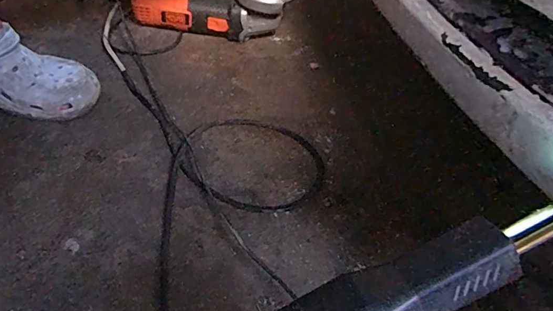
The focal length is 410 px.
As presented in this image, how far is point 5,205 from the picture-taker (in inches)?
18.75

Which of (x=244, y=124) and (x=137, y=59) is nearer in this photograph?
(x=244, y=124)

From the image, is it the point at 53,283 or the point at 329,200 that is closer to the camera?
the point at 53,283

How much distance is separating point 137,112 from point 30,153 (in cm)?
16.1

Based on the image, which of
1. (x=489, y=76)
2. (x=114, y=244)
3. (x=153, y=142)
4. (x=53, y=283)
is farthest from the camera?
(x=153, y=142)

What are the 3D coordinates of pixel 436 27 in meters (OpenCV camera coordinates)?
(0.120, -0.096, 0.342)

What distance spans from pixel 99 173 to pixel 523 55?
0.466 meters

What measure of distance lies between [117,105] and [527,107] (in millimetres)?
533

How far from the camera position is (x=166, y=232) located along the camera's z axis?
0.476 m

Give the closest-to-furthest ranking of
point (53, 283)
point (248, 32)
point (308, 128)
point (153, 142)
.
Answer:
point (53, 283), point (153, 142), point (308, 128), point (248, 32)

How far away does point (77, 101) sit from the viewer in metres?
0.570

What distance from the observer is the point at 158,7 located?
74.5 centimetres

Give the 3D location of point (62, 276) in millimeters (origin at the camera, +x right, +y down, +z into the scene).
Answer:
(-234, 131, 419)

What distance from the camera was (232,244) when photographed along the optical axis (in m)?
0.480

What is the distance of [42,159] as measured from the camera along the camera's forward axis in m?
0.537

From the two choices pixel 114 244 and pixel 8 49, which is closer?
pixel 114 244

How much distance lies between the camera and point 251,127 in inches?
24.62

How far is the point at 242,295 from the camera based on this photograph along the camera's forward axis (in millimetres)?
438

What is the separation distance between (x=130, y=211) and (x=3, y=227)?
0.147 metres

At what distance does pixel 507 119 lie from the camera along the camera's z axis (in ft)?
0.944

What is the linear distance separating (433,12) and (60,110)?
48.1cm

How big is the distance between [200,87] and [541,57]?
49.1 centimetres

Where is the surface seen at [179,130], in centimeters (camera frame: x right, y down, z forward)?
(-14.2, -3.5, 59.0)
